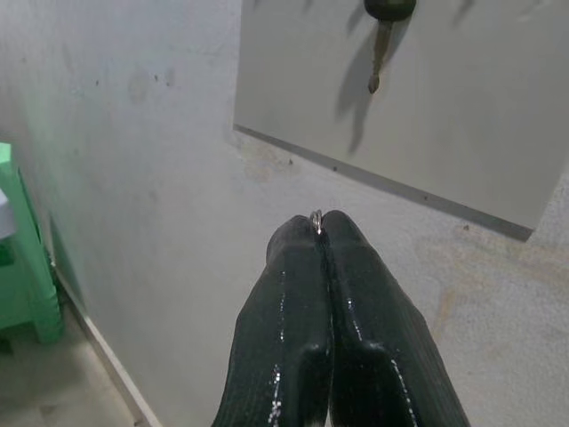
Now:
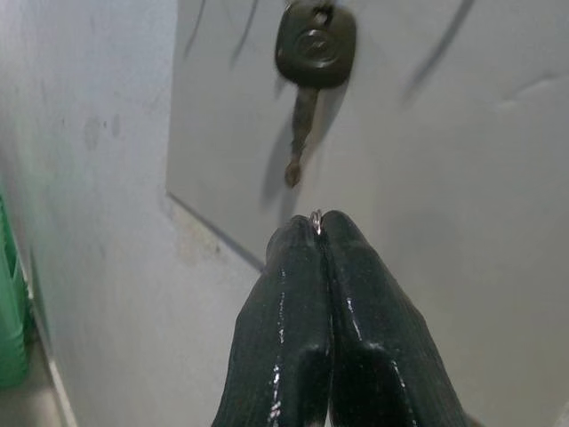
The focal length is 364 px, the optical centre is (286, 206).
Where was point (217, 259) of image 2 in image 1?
[290, 170]
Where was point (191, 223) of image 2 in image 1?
[262, 147]
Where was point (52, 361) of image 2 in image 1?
[87, 317]
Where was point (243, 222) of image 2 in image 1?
[318, 134]
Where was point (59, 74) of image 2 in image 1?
[89, 37]
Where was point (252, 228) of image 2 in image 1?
[327, 136]
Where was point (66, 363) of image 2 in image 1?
[104, 313]
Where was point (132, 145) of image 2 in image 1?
[190, 92]
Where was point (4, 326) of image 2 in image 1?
[39, 287]
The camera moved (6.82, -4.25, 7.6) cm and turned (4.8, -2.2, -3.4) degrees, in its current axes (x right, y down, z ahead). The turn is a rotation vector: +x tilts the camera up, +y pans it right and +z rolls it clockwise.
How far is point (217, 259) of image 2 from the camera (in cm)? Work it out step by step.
Same point in image 1: (290, 170)
Lens distortion: small
With the camera's turn undone = (290, 170) rotated by (-4.8, 2.2, 3.4) degrees = (305, 201)
Disparity in x = 305 − 217 = 88 px
Pixels from centre = 305 − 286 = 19 px
Depth = (focal length × move right − pixels from centre × move ahead) ÷ disparity = (364 × 6.82 − 19 × 7.6) ÷ 88 = (2482.48 − 144.4) ÷ 88 = 2338.08 ÷ 88 = 26.6 cm
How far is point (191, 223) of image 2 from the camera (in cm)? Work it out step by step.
Same point in image 1: (262, 147)
Lens distortion: small
With the camera's turn undone = (262, 147) rotated by (-4.8, 2.2, 3.4) degrees = (279, 177)
Disparity in x = 279 − 191 = 88 px
Pixels from centre = 279 − 286 = -7 px
Depth = (focal length × move right − pixels from centre × move ahead) ÷ disparity = (364 × 6.82 − (-7) × 7.6) ÷ 88 = (2482.48 − (-53.2)) ÷ 88 = 2535.68 ÷ 88 = 28.8 cm
